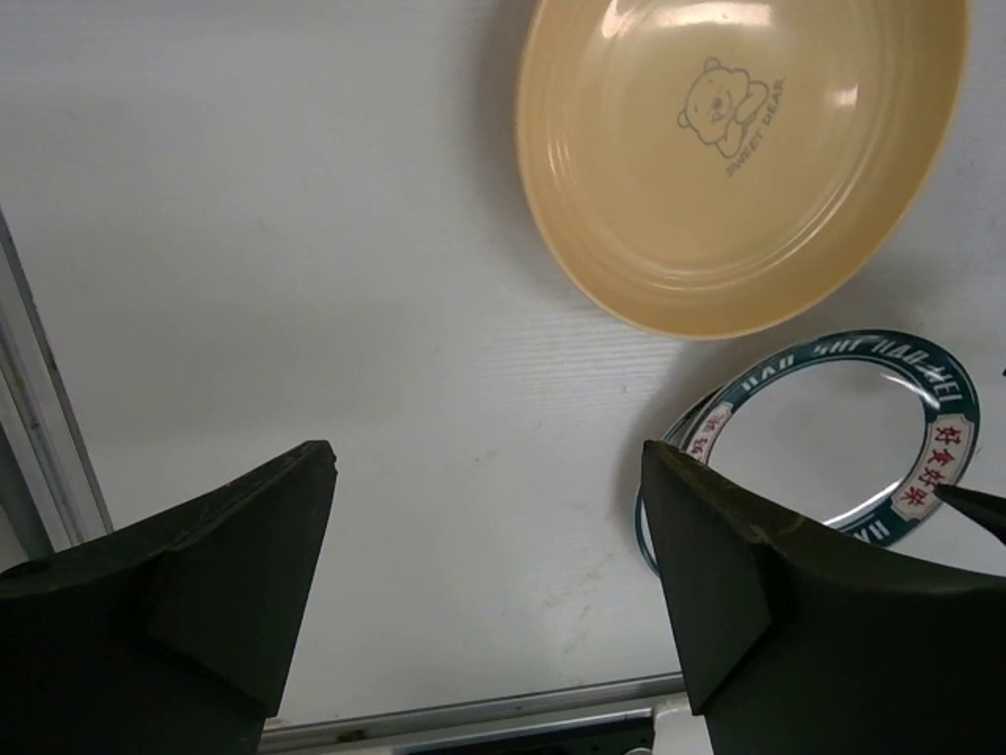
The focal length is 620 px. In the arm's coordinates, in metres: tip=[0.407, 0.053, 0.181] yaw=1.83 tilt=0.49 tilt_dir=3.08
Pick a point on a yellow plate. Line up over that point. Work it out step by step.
Yellow plate: at (725, 156)
Spot straight below the gripper: (440, 282)
Offset right in the picture ≈ 0.134 m
Offset up in the picture ≈ 0.054 m
Picture right, in the arm's axes = (cos(yaw), sin(yaw)) = (cos(1.83), sin(1.83)) = (-0.256, 0.967)
Picture up, in the arm's axes = (-sin(yaw), cos(yaw)) = (-0.967, -0.256)
Move = offset right · picture right + offset up · picture up = 0.134 · (-0.256, 0.967) + 0.054 · (-0.967, -0.256) = (-0.087, 0.116) m
Target = tip + move = (0.407, 0.053) + (-0.087, 0.116) = (0.320, 0.169) m
Length of the move = √((-0.087)² + 0.116²) = 0.145 m
Lined up already (within 0.02 m)? 0.145 ≥ 0.02, so no
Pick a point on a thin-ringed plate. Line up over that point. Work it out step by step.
Thin-ringed plate: at (851, 423)
Spot straight below the gripper: (440, 282)
Offset right in the picture ≈ 0.244 m
Offset up in the picture ≈ -0.102 m
Picture right, in the arm's axes = (cos(yaw), sin(yaw)) = (cos(1.83), sin(1.83)) = (-0.256, 0.967)
Picture up, in the arm's axes = (-sin(yaw), cos(yaw)) = (-0.967, -0.256)
Move = offset right · picture right + offset up · picture up = 0.244 · (-0.256, 0.967) + (-0.102) · (-0.967, -0.256) = (0.036, 0.262) m
Target = tip + move = (0.407, 0.053) + (0.036, 0.262) = (0.443, 0.315) m
Length of the move = √(0.036² + 0.262²) = 0.264 m
Lined up already (within 0.02 m)? 0.264 ≥ 0.02, so no
